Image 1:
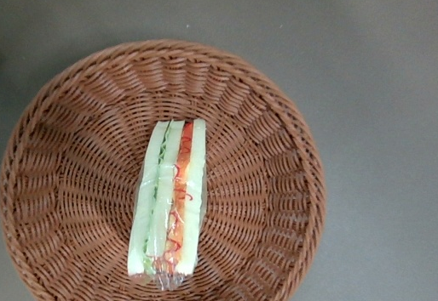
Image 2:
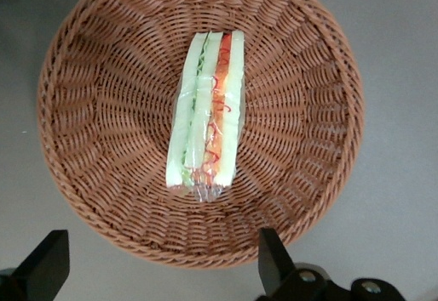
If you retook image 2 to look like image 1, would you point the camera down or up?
up
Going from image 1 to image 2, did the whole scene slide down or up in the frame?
up
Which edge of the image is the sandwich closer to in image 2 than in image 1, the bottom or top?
top
